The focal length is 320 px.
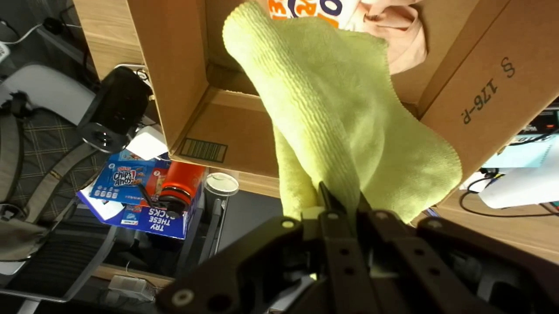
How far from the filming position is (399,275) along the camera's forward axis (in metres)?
0.097

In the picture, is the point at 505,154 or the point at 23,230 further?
the point at 23,230

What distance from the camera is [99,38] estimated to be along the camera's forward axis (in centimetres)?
69.5

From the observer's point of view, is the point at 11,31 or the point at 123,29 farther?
the point at 11,31

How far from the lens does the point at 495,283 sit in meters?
0.101

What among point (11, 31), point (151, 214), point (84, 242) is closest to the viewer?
point (151, 214)

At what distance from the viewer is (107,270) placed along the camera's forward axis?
7.084ft

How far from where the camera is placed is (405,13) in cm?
52.7

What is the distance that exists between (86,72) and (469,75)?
5.988ft

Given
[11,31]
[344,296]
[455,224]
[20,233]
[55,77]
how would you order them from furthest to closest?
[11,31] > [20,233] > [55,77] > [455,224] > [344,296]

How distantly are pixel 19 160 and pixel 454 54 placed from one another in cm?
147.4

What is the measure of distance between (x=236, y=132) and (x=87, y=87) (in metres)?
0.940

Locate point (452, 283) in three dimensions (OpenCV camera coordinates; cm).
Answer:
(4.5, 3.3, 8.4)

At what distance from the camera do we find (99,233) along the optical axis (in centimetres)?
199.0

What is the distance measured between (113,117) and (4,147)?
840mm

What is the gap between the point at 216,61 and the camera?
2.242 ft

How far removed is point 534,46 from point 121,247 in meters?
2.269

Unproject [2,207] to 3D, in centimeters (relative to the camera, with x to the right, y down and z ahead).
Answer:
(-107.7, 19.0, 123.9)

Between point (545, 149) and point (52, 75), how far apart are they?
57.63 inches

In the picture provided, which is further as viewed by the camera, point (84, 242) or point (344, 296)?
point (84, 242)

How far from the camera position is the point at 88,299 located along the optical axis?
7.820 ft

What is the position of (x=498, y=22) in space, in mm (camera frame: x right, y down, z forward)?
(306, -192, 451)

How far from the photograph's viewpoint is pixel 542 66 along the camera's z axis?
0.364 m
